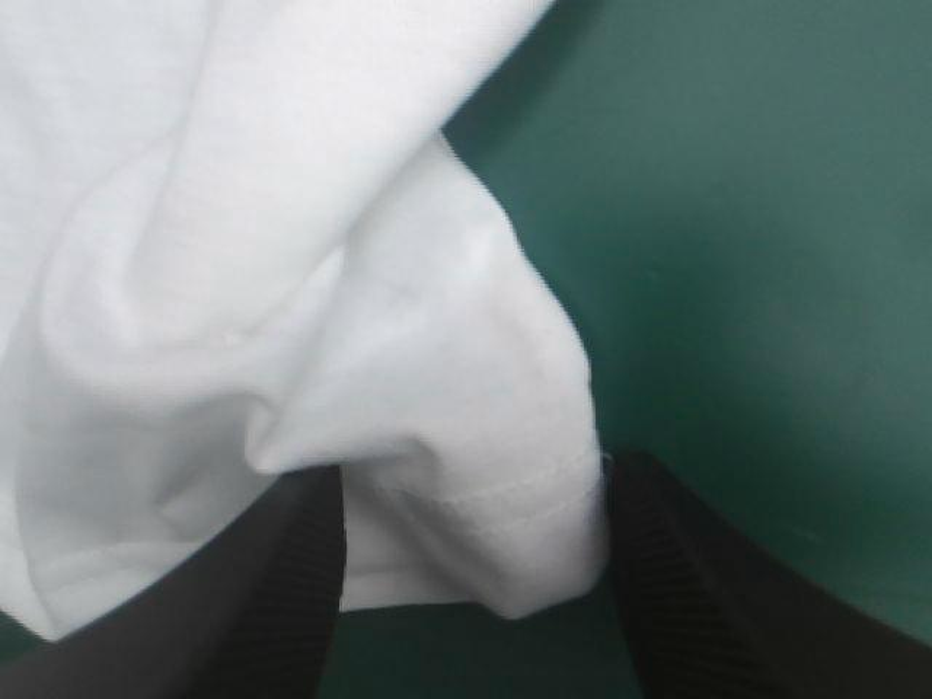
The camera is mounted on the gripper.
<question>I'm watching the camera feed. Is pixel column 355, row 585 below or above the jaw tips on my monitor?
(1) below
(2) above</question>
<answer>1</answer>
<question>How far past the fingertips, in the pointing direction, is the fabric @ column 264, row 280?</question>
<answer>1.0 cm</answer>
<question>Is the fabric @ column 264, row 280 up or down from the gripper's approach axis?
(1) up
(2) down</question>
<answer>1</answer>
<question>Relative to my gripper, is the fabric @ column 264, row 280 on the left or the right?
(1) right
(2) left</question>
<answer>2</answer>
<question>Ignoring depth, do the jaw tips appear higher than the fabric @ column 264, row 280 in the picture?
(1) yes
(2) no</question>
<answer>2</answer>
